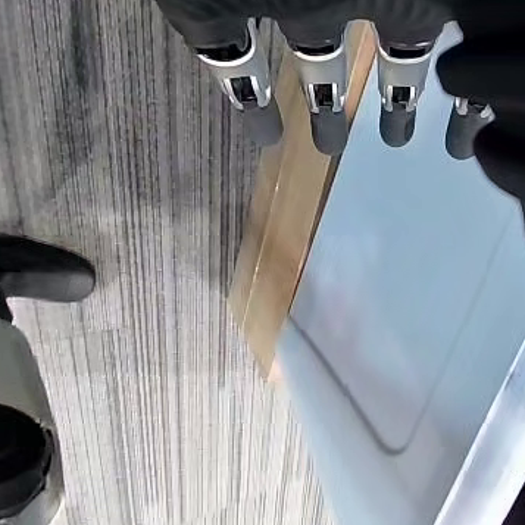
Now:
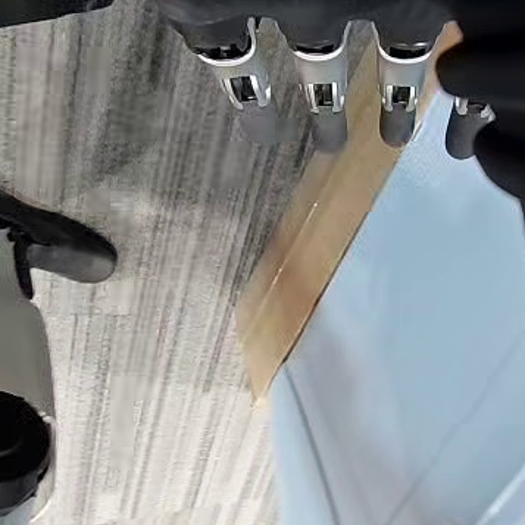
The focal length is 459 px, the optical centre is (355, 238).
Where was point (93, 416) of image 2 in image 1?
[115, 434]
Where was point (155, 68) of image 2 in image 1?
[80, 70]
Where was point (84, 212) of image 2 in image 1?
[48, 232]
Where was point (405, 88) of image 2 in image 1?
on the gripper
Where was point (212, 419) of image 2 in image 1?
[235, 412]
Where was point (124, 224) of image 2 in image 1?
[92, 236]
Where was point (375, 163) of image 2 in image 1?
hidden
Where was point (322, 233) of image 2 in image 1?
[292, 199]
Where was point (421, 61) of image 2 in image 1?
on the gripper
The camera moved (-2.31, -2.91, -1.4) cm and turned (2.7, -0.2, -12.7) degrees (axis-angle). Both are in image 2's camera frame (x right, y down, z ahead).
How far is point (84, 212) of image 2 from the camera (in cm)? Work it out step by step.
In image 1: (48, 232)
Lens distortion: small
With the camera's turn undone = (48, 232) rotated by (-2.7, 0.2, 12.7) degrees = (58, 187)
Parallax in x = 58 - 84 = -26 px
Pixels from centre = 58 - 355 = -297 px
Depth = (focal length × move right - pixels from centre × move ahead) / parallax = (459 × (-2.31) - (-297) × (-1.4)) / (-26) = (-1060.29 - 415.8) / (-26) = -1476.09 / (-26) = 56.8 cm
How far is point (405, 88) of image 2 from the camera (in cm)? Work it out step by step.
In image 1: it moves with the camera, so can't triangulate
Depth ≈ 15.7 cm
